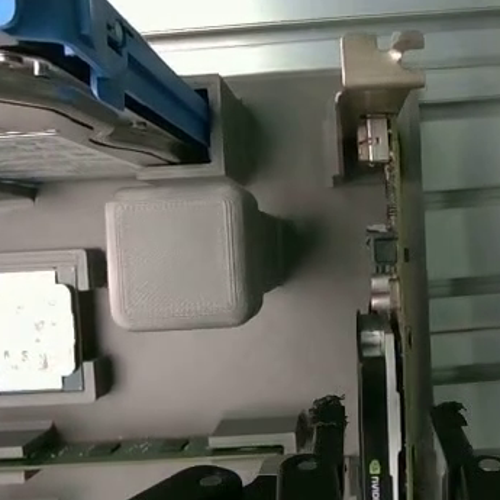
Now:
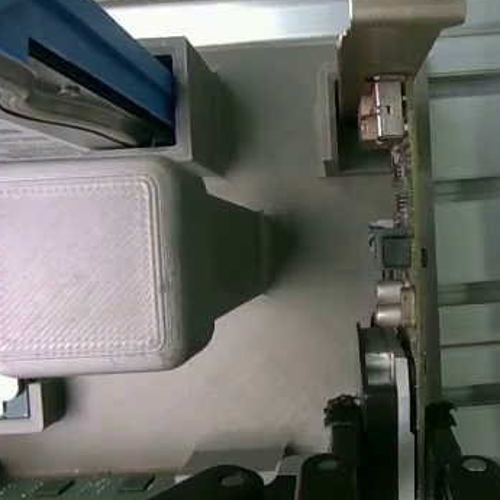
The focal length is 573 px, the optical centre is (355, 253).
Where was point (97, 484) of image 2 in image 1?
[141, 446]
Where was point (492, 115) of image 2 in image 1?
[473, 135]
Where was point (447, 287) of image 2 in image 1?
[436, 282]
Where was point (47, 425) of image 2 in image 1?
[98, 397]
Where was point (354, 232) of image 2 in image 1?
[355, 234]
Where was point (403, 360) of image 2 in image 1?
[391, 335]
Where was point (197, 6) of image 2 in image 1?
[223, 42]
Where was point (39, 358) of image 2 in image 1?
[152, 317]
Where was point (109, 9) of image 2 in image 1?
[148, 44]
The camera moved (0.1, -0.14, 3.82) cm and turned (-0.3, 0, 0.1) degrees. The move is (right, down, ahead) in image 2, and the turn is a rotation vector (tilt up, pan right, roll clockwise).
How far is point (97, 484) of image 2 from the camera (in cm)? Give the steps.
Match in image 1: (141, 446)
Lens distortion: small
Without the rotation = (141, 446) rotated by (0.3, 0, -0.1) degrees = (142, 443)
Shift in x = 142 - 97 = 45 px
Pixels from centre = 142 - 355 = -213 px
Depth = (focal length * move right - pixels from centre * move ahead) / shift = (573 * 0.1 - (-213) * 3.82) / 45 = (57.3 - (-813.66)) / 45 = 870.96 / 45 = 19.4 cm
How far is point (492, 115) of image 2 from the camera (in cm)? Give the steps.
Match in image 1: (473, 135)
Lens distortion: small
Without the rotation = (473, 135) rotated by (0.3, 0, -0.1) degrees = (473, 132)
Shift in x = 473 - 492 = -19 px
Pixels from centre = 473 - 355 = 118 px
Depth = (focal length * move right - pixels from centre * move ahead) / shift = (573 * 0.1 - 118 * 3.82) / (-19) = (57.3 - 450.76) / (-19) = -393.46 / (-19) = 20.7 cm
